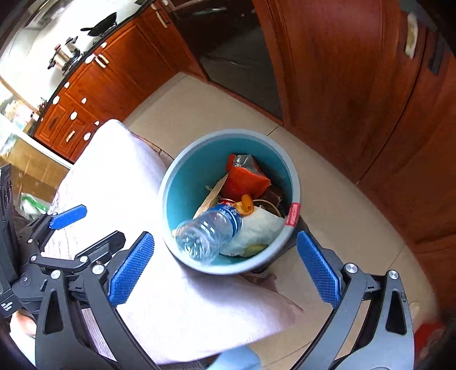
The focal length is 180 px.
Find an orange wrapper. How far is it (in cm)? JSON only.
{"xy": [245, 182], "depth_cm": 34.7}
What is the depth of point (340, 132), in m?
0.41
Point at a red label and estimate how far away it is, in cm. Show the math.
Pixel: (293, 213)
Endpoints: (290, 226), (297, 202)
Span in pixels = sqrt((297 - 290)^2 + (226 - 202)^2) = 25 px
Actual span ≈ 3.2 cm
Distance = focal length * actual span / span in pixels = 180 * 3.2 / 25 = 23.0 cm
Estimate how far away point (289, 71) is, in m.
0.39
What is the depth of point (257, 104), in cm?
74.6
